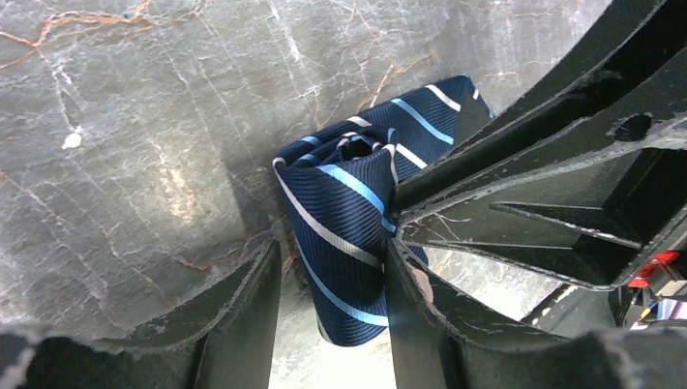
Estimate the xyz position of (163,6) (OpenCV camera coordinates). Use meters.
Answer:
(-0.055, -0.057, 0.126)

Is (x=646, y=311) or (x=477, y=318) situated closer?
(x=477, y=318)

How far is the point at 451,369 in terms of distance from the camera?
0.202ft

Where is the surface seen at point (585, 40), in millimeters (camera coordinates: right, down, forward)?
(82, -52, 141)

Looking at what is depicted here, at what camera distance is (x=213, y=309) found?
0.09m

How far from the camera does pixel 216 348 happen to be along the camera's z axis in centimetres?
6.6

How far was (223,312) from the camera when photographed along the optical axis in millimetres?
83

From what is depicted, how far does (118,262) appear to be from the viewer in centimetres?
12.1

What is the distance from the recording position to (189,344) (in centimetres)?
6.1

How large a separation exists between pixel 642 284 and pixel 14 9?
21.2 centimetres

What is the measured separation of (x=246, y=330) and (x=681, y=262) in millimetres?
145

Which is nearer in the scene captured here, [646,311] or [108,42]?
[108,42]

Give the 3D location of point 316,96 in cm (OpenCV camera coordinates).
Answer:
(-1.0, -3.8, 16.4)

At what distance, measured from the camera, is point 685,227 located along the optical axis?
130mm

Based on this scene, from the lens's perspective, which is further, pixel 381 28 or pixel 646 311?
pixel 646 311

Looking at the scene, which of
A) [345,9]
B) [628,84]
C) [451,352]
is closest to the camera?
[451,352]

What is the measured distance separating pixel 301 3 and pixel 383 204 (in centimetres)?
8.3

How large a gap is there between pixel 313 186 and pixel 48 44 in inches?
3.14

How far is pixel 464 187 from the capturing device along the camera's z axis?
0.466ft

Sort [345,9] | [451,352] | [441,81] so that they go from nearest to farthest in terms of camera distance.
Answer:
[451,352]
[345,9]
[441,81]

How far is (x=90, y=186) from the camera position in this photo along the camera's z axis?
116 millimetres

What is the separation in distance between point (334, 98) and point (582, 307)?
0.29m

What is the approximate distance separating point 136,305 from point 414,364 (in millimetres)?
86
